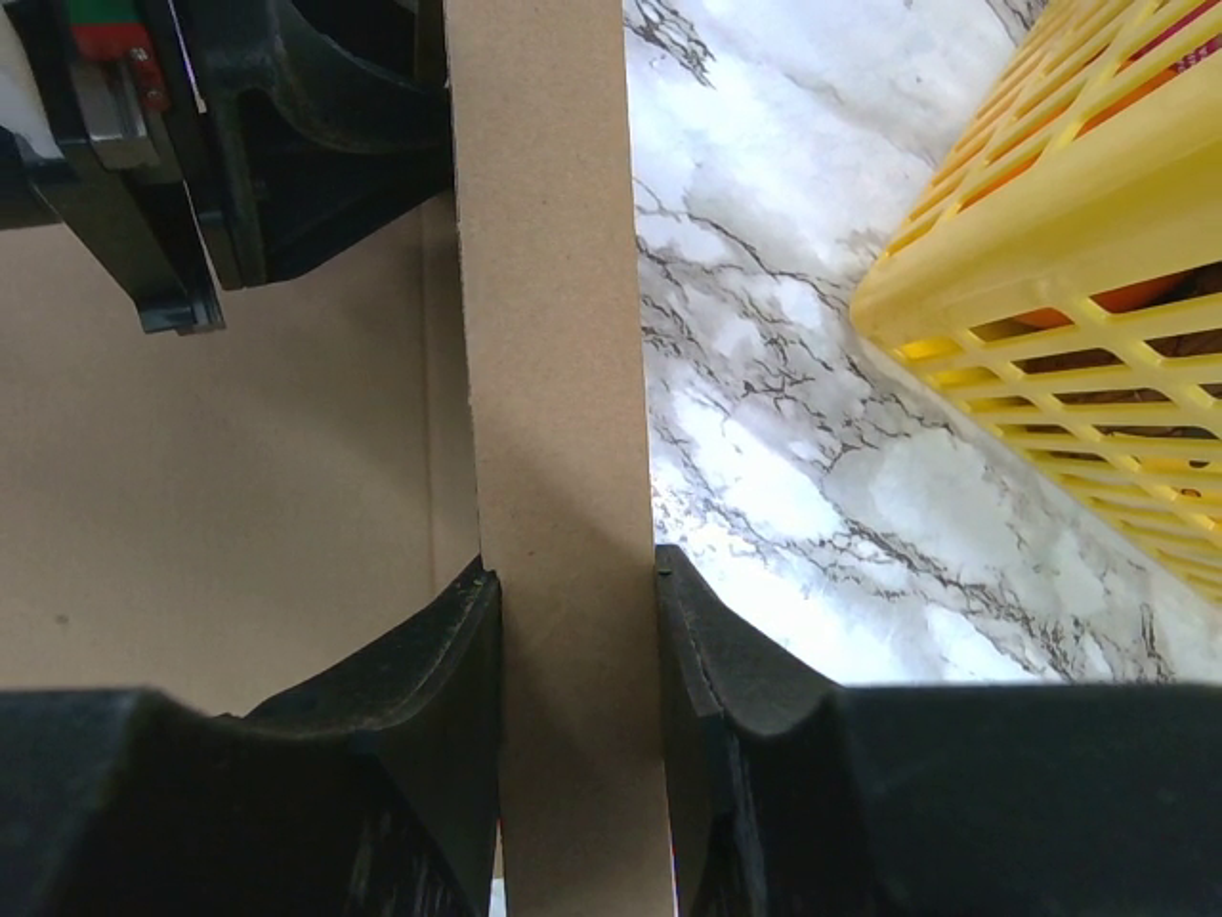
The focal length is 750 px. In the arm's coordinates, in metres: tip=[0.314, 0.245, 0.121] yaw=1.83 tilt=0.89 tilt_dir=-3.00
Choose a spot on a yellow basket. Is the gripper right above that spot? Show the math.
Yellow basket: pixel (1072, 211)
Going straight down, the gripper lands at: (585, 561)
Error right in the image: about 0.085 m
Error up in the image: about 0.063 m
Image right, in the arm's axes = (cos(yaw), sin(yaw)) = (cos(1.83), sin(1.83)) = (-0.256, 0.967)
Image up, in the arm's axes = (-sin(yaw), cos(yaw)) = (-0.967, -0.256)
Move = error right * image right + error up * image up = 0.085 * (-0.256, 0.967) + 0.063 * (-0.967, -0.256) = (-0.083, 0.066) m
Target = tip + move = (0.314, 0.245) + (-0.083, 0.066) = (0.231, 0.311) m
Length of the move = sqrt((-0.083)^2 + 0.066^2) = 0.106 m
Lined up (within 0.02 m)? 0.106 >= 0.02, so no
